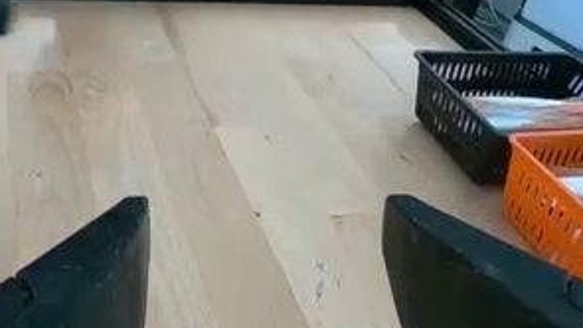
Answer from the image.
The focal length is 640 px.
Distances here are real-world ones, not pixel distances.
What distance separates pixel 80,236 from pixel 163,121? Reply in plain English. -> It's about 14.8 inches.
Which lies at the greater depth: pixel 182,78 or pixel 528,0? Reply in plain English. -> Pixel 528,0 is more distant.
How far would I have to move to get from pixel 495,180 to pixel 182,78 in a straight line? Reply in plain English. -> It's about 9.6 inches.
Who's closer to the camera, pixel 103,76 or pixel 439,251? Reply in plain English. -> Pixel 439,251, it seems.
